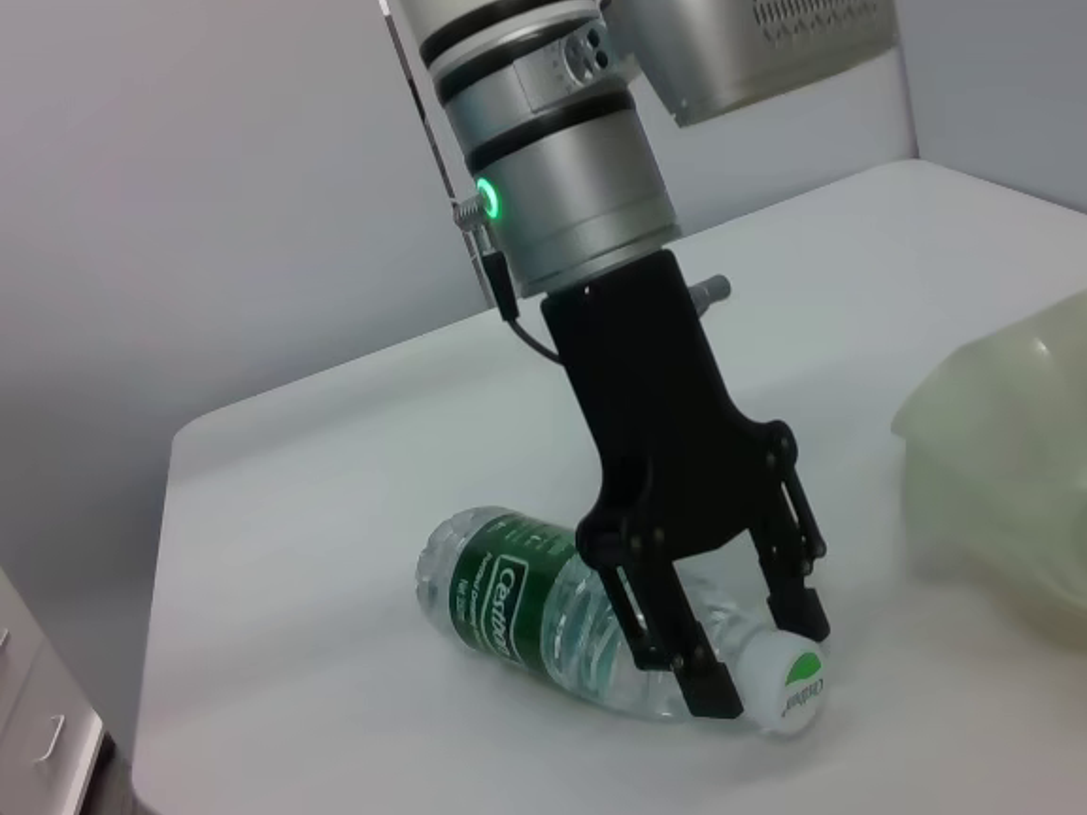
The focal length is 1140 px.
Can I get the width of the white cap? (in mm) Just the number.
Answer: 30
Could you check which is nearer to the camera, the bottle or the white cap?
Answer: white cap
